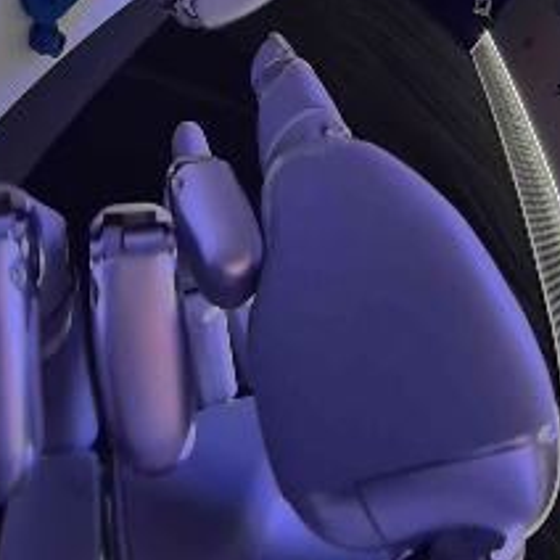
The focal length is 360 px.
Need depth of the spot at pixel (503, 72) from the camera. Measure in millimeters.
2067 mm

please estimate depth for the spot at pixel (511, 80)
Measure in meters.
1.969 m

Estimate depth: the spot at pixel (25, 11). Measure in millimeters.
165 mm

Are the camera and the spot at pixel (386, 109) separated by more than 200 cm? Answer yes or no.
no

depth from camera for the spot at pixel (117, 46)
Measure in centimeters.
34.3 cm

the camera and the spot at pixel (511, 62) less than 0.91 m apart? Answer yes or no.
no

